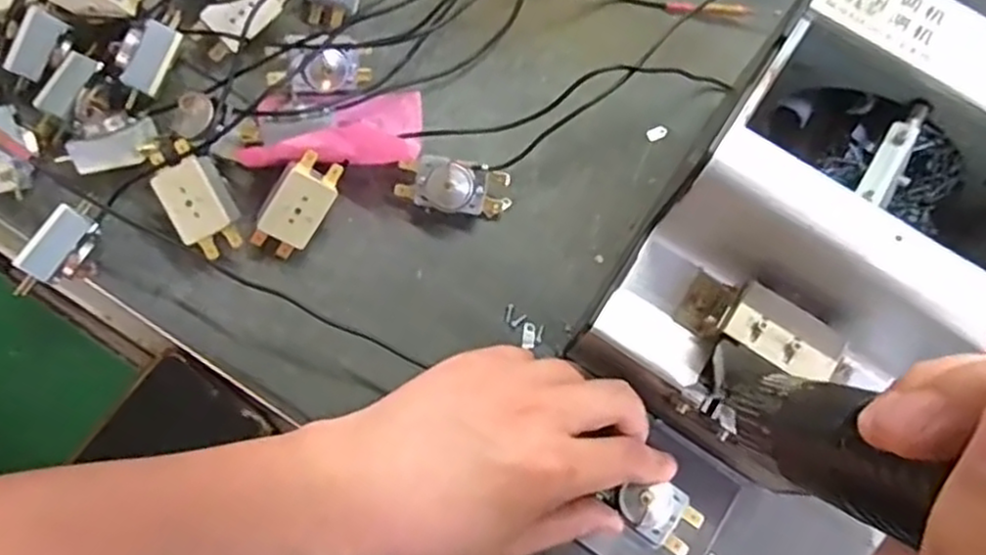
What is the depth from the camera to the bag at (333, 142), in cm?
39.0
